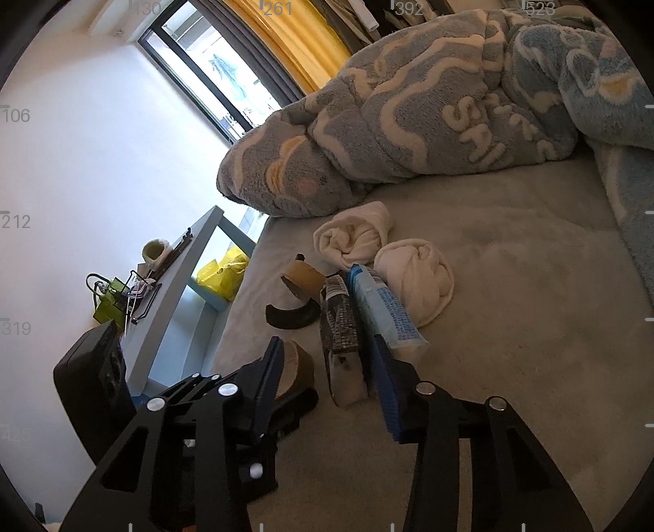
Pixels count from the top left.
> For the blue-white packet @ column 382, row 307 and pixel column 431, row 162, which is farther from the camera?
pixel column 431, row 162
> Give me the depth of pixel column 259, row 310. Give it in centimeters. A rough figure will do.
around 27 centimeters
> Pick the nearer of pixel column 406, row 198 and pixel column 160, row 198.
pixel column 406, row 198
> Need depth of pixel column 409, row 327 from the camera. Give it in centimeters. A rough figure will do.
around 11 centimeters
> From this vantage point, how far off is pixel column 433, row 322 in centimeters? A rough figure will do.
around 15 centimeters
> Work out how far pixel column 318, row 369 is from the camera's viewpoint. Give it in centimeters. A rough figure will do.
around 17 centimeters
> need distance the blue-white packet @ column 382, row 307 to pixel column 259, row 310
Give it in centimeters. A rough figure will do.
around 18 centimeters
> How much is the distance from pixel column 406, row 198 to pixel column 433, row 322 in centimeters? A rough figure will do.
around 17 centimeters
